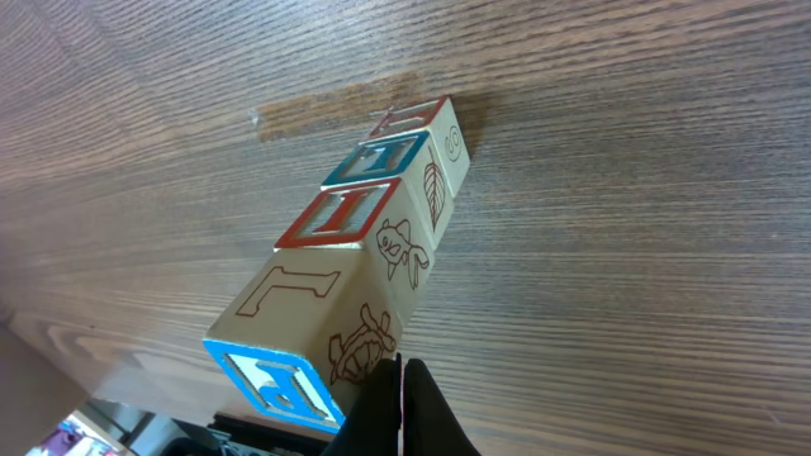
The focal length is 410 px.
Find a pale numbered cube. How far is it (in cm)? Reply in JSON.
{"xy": [308, 328], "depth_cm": 7.9}
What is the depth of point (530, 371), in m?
0.248
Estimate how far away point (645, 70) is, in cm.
13.2
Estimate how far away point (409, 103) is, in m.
0.168
